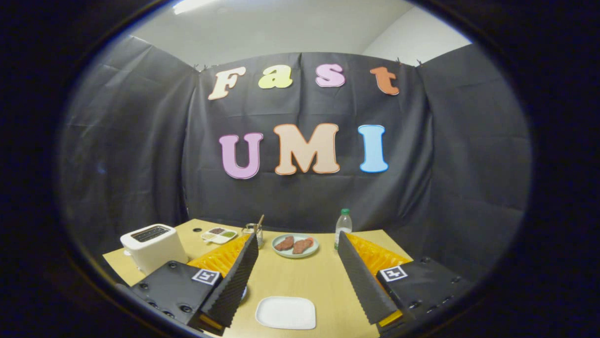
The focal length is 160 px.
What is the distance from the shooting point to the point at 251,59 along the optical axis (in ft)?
2.873

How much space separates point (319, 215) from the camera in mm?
835

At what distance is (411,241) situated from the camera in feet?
2.344

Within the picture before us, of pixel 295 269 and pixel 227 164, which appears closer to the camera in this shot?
pixel 295 269

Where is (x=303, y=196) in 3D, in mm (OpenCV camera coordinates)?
(20, 164, 843)

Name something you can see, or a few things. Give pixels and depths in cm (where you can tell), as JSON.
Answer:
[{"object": "small divided tray", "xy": [219, 235], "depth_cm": 66.2}, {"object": "white rectangular plate", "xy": [285, 312]}, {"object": "round pale-green plate", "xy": [276, 245], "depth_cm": 61.7}, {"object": "clear plastic bottle", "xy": [342, 225]}, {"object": "light wooden tabletop", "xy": [296, 280], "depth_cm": 39.4}]

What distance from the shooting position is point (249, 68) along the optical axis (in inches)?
34.46

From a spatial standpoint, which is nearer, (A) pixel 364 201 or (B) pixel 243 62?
(A) pixel 364 201

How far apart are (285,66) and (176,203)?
126.6cm

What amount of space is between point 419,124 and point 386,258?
93.0cm

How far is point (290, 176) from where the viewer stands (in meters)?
0.850

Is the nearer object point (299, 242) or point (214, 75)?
point (299, 242)

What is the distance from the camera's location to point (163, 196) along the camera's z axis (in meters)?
0.744

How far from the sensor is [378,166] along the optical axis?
765 millimetres

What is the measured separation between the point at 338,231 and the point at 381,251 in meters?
0.480

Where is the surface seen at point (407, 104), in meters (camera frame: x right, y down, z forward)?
(0.630, -0.437, 0.723)

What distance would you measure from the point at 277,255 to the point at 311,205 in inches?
14.24

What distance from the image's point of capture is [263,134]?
861 millimetres
